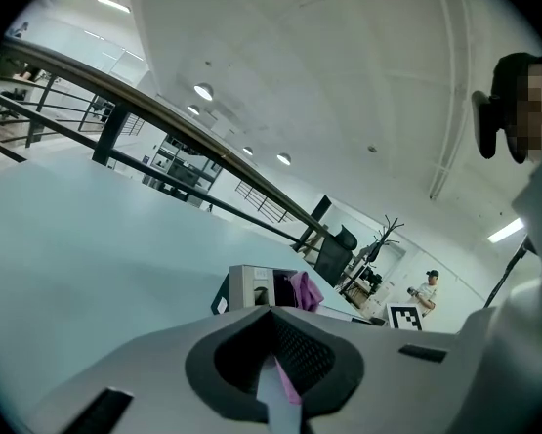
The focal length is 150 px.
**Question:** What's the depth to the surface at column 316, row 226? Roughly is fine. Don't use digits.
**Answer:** one hundred twenty-seven centimetres

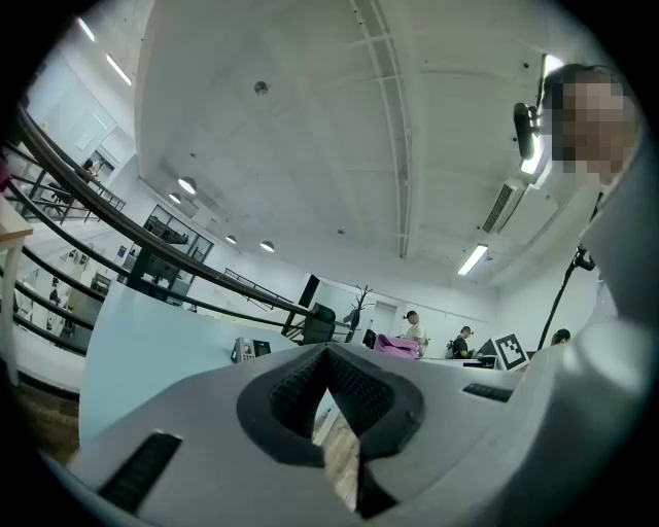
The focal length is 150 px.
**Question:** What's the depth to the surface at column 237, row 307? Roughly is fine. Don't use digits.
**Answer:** five hundred fifty-eight centimetres

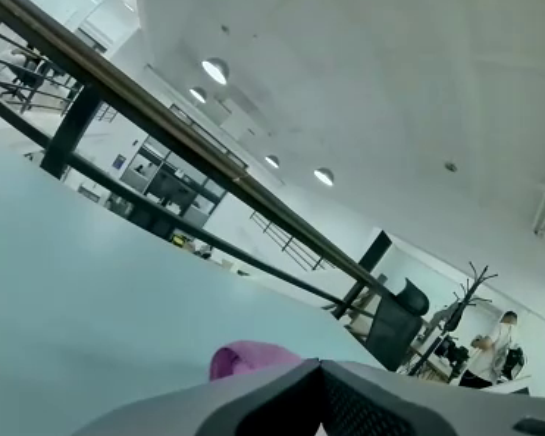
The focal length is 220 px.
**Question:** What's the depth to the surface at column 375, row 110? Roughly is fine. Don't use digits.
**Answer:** three hundred thirty centimetres

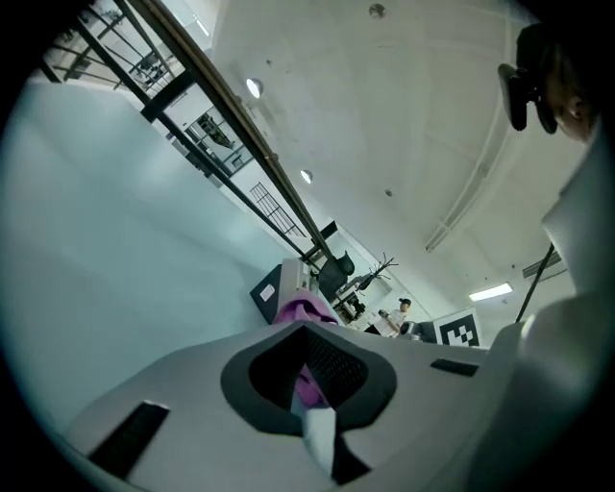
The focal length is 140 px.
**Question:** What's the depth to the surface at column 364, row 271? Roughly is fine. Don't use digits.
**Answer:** four hundred ninety-four centimetres

